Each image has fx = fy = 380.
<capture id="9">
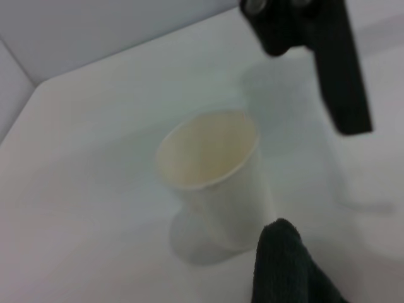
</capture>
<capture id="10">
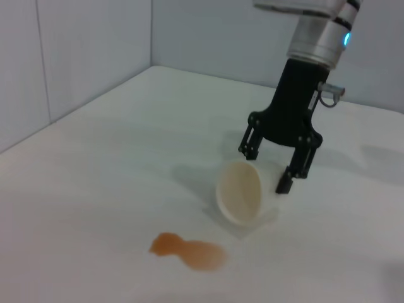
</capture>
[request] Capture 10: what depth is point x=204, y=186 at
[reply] About 52.6 cm
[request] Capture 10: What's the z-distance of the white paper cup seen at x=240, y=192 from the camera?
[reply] About 46.3 cm
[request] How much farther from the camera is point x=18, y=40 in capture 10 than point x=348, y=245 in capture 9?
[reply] 27.8 cm
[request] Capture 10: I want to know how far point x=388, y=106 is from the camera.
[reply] About 84.8 cm
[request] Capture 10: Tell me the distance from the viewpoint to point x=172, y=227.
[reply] About 44.7 cm
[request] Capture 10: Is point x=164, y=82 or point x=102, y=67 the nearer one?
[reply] Point x=102, y=67
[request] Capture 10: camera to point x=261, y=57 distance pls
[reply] About 87.4 cm
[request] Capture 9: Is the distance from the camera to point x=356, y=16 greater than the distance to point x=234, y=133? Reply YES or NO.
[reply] YES
